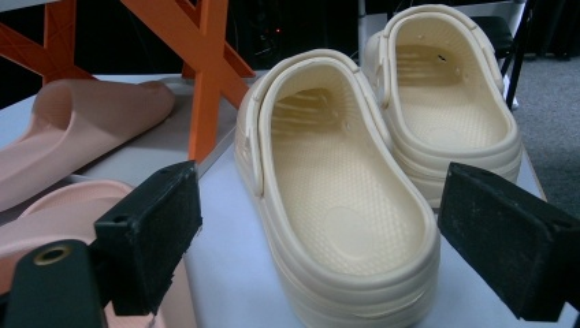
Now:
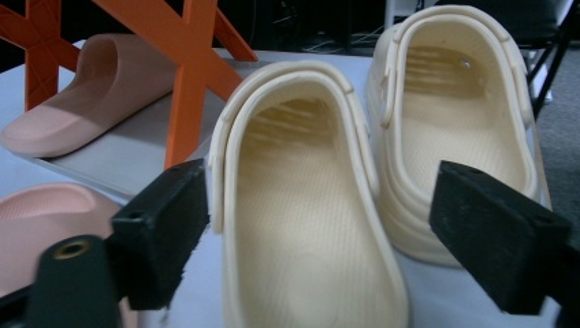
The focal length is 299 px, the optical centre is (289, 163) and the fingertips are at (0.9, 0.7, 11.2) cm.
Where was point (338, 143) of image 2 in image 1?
[346, 123]
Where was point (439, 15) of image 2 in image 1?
[418, 14]
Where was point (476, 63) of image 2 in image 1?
[451, 55]
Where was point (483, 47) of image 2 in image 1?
[456, 36]
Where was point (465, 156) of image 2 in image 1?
[456, 124]
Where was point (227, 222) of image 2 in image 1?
[270, 180]
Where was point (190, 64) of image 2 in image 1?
[207, 71]
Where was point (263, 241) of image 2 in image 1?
[296, 202]
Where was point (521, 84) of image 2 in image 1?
[492, 59]
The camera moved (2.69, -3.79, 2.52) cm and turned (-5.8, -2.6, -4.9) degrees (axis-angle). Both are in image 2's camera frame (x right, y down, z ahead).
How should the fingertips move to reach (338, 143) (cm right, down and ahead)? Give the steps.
In image 1: (346, 123)
Lens distortion: small
Corrected for the turn = (346, 123) rotated by (5.8, 2.6, 4.9) degrees = (366, 97)
Disparity in y = 97 − 143 = -46 px
Pixels from centre = 97 − 163 = -66 px
Depth = (focal length × move down − pixels from centre × move ahead) ÷ disparity = (299 × (-3.79) − (-66) × 2.52) ÷ (-46) = (-1133.21 − (-166.32)) ÷ (-46) = -966.89 ÷ (-46) = 21.0 cm
Right of the camera = (x − centre x) × depth ÷ focal length = (338 − 289) × 21.0 ÷ 299 = 3.4 cm
Down from the camera = (y − centre y) × depth ÷ focal length = (143 − 163) × 21.0 ÷ 299 = -1.4 cm
Offset = (right, down, depth) − fingertips = (3.4, -1.4, 21.0) − (0.9, 0.7, 11.2) = (2.5, -2.1, 9.8) cm
Is that point where the fingertips would close? no
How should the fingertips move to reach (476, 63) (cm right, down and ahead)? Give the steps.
In image 1: (451, 55)
Lens distortion: small
Corrected for the turn = (451, 55) rotated by (5.8, 2.6, 4.9) degrees = (487, 32)
Disparity in y = 32 − 63 = -31 px
Pixels from centre = 32 − 163 = -131 px
Depth = (focal length × move down − pixels from centre × move ahead) ÷ disparity = (299 × (-3.79) − (-131) × 2.52) ÷ (-31) = (-1133.21 − (-330.12)) ÷ (-31) = -803.09 ÷ (-31) = 25.9 cm
Right of the camera ≈ 16.5 cm
Down from the camera ≈ -8.8 cm
Offset = (right, down, depth) − fingertips = (16.5, -8.8, 25.9) − (0.9, 0.7, 11.2) = (15.6, -9.5, 14.7) cm
Is that point where the fingertips would close? no
